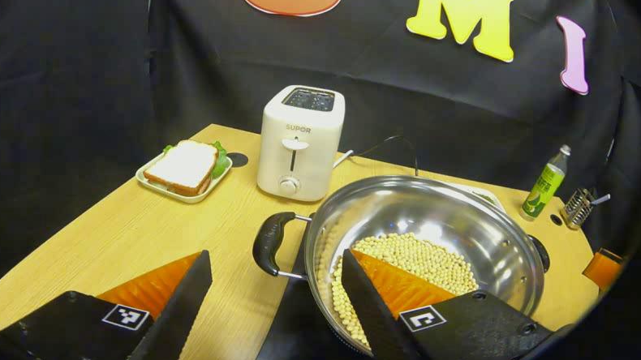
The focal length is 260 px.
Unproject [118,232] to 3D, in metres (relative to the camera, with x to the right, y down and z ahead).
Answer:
(-0.262, 0.091, 0.264)

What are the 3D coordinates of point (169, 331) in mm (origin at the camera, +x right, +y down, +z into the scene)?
(-54, 70, 72)

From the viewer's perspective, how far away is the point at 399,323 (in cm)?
8.0

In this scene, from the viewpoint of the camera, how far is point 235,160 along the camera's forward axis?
50.5 cm

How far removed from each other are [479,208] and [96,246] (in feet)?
1.689

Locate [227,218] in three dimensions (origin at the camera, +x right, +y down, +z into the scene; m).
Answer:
(-0.133, 0.067, 0.357)

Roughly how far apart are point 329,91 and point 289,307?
46.0cm

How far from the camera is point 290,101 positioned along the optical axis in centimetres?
40.7

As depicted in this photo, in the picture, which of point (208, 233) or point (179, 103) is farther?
point (179, 103)

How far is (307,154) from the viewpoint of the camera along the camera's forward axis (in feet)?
1.240

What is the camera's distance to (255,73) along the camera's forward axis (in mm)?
603

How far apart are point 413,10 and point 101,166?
38.12 inches

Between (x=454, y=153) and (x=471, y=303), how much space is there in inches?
28.35

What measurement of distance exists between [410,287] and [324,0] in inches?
26.68

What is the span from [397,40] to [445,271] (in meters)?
0.590

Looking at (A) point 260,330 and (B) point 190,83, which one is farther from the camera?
(B) point 190,83

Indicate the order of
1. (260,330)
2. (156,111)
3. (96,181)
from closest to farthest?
(260,330)
(96,181)
(156,111)

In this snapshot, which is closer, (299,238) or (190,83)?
(299,238)

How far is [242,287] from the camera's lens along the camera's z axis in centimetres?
26.1

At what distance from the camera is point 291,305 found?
22.1cm

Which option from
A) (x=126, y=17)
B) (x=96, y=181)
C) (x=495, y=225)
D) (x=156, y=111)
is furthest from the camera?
(x=156, y=111)

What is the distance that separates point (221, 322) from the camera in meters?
0.214

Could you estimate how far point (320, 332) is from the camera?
0.198 m
